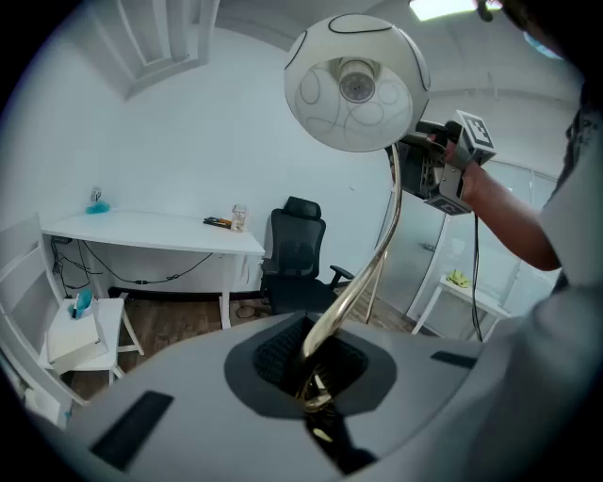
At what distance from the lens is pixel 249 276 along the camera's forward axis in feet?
4.262

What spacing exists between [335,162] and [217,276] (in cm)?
162.2

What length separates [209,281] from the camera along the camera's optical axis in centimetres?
110.0

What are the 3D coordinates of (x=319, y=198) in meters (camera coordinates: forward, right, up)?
(1.421, 0.182, 0.440)

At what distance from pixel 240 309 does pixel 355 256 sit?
1649 millimetres

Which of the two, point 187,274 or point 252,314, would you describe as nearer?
point 187,274

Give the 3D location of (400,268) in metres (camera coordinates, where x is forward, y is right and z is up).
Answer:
(1.862, 1.478, -0.421)

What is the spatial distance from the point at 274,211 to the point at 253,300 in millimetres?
915

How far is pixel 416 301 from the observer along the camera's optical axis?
156.3 cm

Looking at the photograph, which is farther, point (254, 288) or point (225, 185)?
point (254, 288)

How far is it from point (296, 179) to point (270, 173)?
0.243 m

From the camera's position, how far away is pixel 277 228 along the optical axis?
3.787 ft

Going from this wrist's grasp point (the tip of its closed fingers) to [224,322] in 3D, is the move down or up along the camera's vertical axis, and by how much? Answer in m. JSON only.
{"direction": "down", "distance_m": 0.538}

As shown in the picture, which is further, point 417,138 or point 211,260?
point 211,260

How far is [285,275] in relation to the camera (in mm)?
1133

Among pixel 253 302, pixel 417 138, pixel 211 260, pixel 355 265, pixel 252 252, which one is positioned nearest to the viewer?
pixel 417 138

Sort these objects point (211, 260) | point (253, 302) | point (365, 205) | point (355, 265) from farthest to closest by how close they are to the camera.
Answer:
point (355, 265) → point (365, 205) → point (253, 302) → point (211, 260)

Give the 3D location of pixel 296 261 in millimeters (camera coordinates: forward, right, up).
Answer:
(1179, -49, -172)

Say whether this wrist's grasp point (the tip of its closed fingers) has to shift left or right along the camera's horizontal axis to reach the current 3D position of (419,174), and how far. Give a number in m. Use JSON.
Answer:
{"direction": "right", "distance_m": 0.181}

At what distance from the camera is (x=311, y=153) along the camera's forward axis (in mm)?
1227

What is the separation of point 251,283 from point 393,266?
2019mm

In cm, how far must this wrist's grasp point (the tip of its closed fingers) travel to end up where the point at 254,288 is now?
141.4

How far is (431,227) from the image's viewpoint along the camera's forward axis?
1.542 m

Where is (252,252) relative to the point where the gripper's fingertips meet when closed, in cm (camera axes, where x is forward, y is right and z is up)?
(48.8, -22.6, 0.1)

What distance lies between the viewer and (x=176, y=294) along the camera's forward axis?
945 millimetres

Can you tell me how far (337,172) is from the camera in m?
1.439

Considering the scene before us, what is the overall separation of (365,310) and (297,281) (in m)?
1.221
